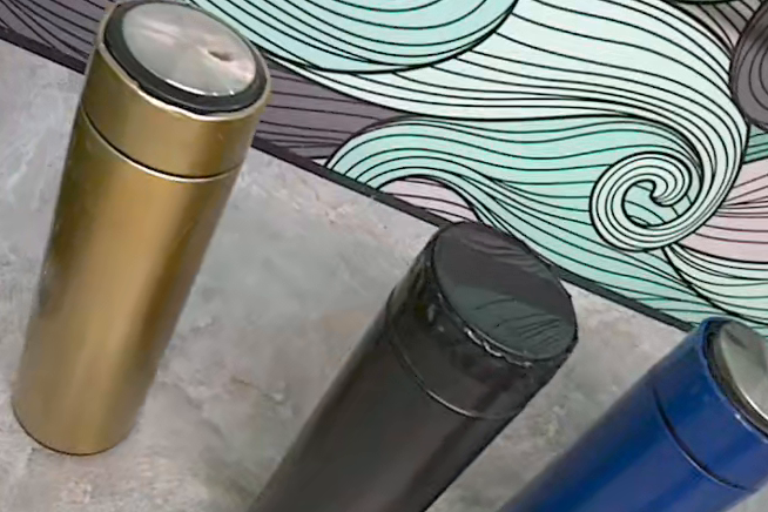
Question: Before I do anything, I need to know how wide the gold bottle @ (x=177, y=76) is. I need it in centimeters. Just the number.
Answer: 5.9

